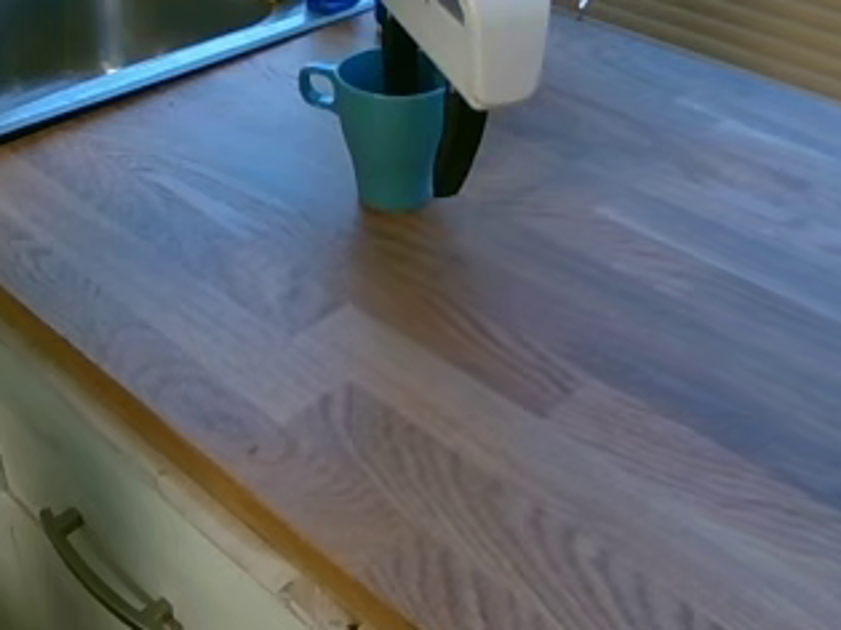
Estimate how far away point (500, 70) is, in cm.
55.7
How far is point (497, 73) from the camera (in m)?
0.557
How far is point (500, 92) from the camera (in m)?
0.564
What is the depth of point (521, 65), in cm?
55.9
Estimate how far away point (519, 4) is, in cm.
54.4
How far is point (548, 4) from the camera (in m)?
0.550
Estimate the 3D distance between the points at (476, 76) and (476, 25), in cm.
2.9
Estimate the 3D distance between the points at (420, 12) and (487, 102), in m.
0.086
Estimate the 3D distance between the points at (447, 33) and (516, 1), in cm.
5.7
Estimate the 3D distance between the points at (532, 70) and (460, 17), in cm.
5.0
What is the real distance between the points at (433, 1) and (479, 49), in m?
0.067
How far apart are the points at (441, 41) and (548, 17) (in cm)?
7.0
